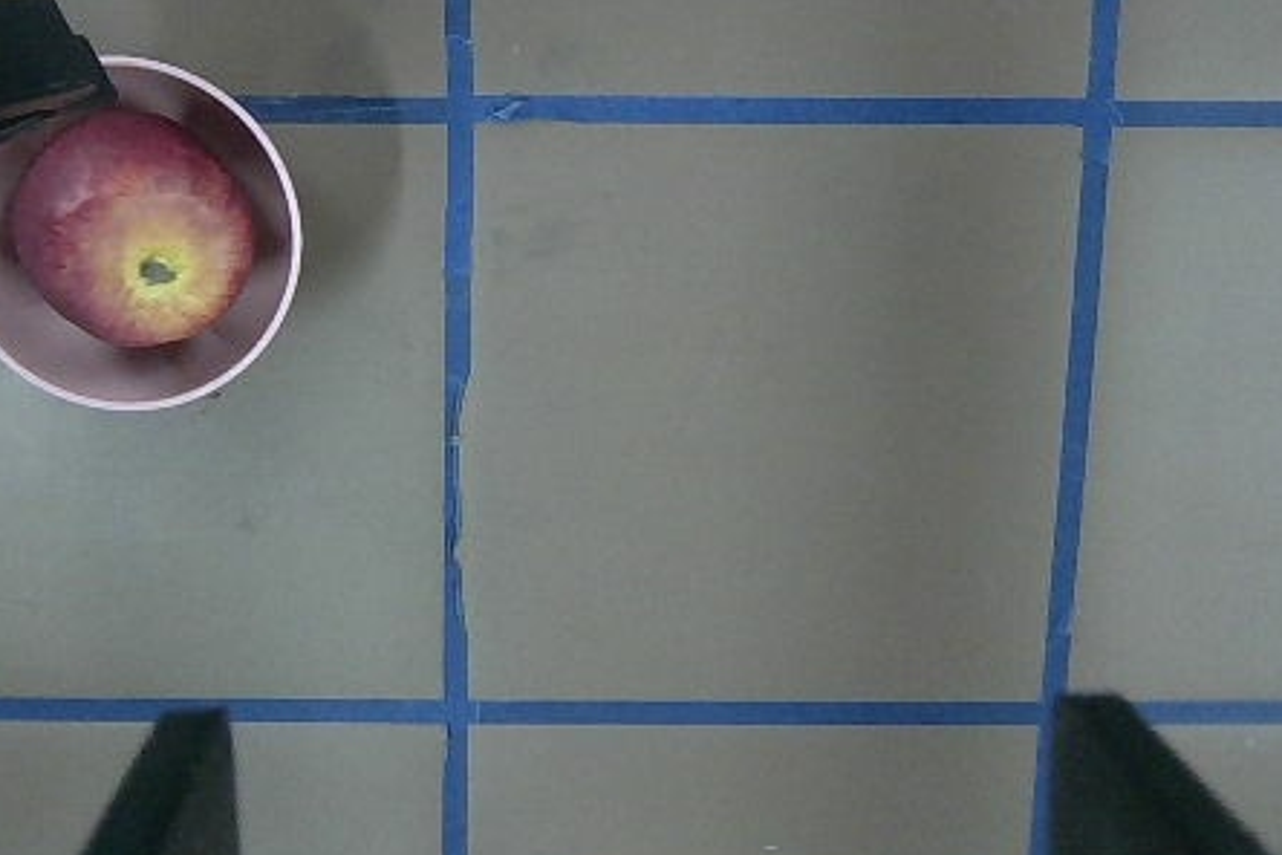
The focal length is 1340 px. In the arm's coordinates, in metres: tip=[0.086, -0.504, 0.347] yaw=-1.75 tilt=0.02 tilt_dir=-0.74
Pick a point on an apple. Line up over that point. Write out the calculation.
Apple: pixel (128, 218)
Spot straight below the gripper: (566, 318)
Error right in the image ≈ -0.145 m
Error up in the image ≈ 0.046 m
Image right, in the arm's axes = (cos(yaw), sin(yaw)) = (cos(-1.75), sin(-1.75)) = (-0.178, -0.984)
Image up, in the arm's axes = (-sin(yaw), cos(yaw)) = (0.984, -0.178)
Move = error right × image right + error up × image up = -0.145 × (-0.178, -0.984) + 0.046 × (0.984, -0.178) = (0.071, 0.134) m
Goal = tip + move = (0.086, -0.504) + (0.071, 0.134) = (0.157, -0.370) m
Length of the move = √(0.071² + 0.134²) = 0.152 m
Lined up to begin with (within 0.02 m)? 0.152 ≥ 0.02, so no
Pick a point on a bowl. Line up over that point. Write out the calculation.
Bowl: pixel (96, 374)
Spot straight below the gripper: (566, 318)
Error right in the image ≈ -0.167 m
Error up in the image ≈ -0.011 m
Image right, in the arm's axes = (cos(yaw), sin(yaw)) = (cos(-1.75), sin(-1.75)) = (-0.178, -0.984)
Image up, in the arm's axes = (-sin(yaw), cos(yaw)) = (0.984, -0.178)
Move = error right × image right + error up × image up = -0.167 × (-0.178, -0.984) + (-0.011) × (0.984, -0.178) = (0.019, 0.166) m
Goal = tip + move = (0.086, -0.504) + (0.019, 0.166) = (0.105, -0.338) m
Length of the move = √(0.019² + 0.166²) = 0.167 m
Lined up to begin with (within 0.02 m)? 0.167 ≥ 0.02, so no
